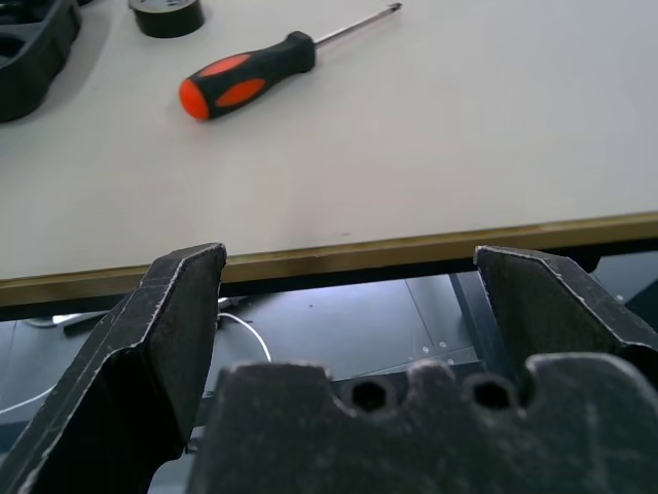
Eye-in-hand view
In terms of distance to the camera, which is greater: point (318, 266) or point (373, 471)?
Point (318, 266)
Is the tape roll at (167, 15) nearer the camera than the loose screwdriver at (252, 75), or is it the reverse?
The loose screwdriver
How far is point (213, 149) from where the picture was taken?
22.6 centimetres
